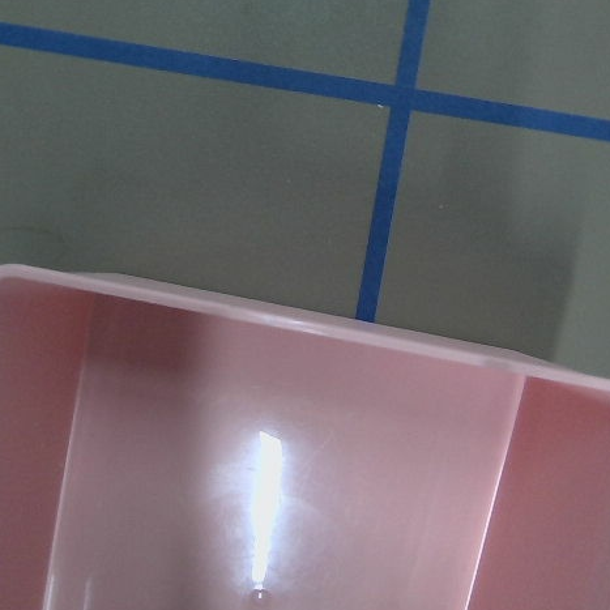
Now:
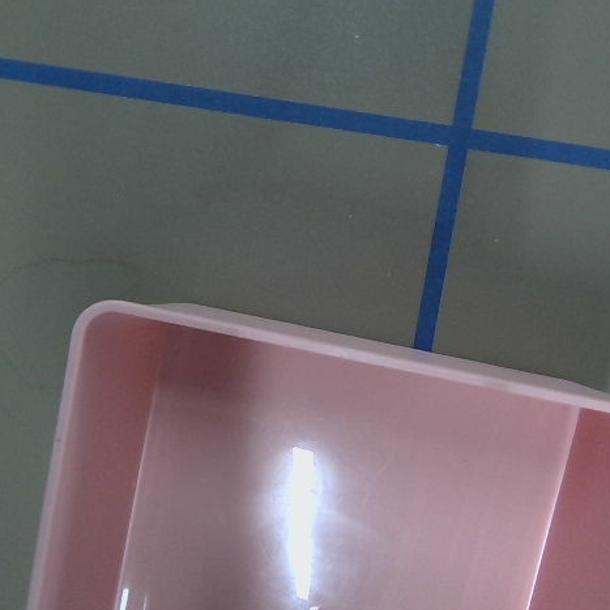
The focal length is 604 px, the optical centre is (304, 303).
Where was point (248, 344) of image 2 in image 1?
[183, 315]
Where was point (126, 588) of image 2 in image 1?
[58, 576]
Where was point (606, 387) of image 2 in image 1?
[552, 357]
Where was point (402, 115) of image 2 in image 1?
[342, 74]
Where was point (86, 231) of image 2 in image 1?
[6, 197]
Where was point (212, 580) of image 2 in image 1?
[148, 563]
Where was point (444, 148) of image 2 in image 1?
[387, 109]
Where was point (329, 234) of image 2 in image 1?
[267, 200]
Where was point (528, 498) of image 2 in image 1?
[473, 471]
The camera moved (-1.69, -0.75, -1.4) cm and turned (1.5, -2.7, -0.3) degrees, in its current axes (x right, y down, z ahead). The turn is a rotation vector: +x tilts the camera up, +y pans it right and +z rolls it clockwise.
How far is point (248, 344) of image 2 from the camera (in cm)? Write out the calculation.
Match in image 1: (183, 315)
Lens distortion: small
With the camera's turn undone = (183, 315) rotated by (-1.5, 2.7, 0.3) degrees = (212, 330)
Disparity in x = 212 - 248 = -36 px
Pixels from centre = 212 - 304 = -92 px
Depth = (focal length × move right - pixels from centre × move ahead) / disparity = (604 × (-1.69) - (-92) × (-1.4)) / (-36) = (-1020.76 - 128.8) / (-36) = -1149.56 / (-36) = 31.9 cm
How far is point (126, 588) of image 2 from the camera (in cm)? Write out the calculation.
Match in image 1: (58, 576)
Lens distortion: small
With the camera's turn undone = (58, 576) rotated by (-1.5, 2.7, 0.3) degrees = (86, 589)
Disparity in x = 86 - 126 = -40 px
Pixels from centre = 86 - 304 = -218 px
Depth = (focal length × move right - pixels from centre × move ahead) / disparity = (604 × (-1.69) - (-218) × (-1.4)) / (-40) = (-1020.76 - 305.2) / (-40) = -1325.96 / (-40) = 33.1 cm
